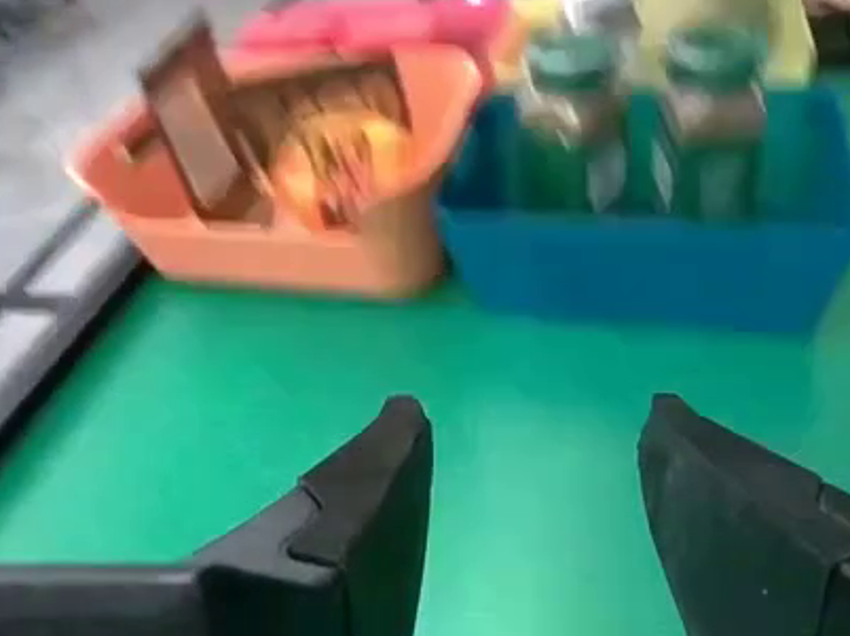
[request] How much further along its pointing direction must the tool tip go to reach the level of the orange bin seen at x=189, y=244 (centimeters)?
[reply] 27.4 cm.
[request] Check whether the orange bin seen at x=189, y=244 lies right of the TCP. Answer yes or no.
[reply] No.
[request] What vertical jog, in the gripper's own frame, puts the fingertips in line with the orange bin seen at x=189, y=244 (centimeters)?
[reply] 3.8 cm down.
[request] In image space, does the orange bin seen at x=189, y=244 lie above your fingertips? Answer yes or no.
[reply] Yes.
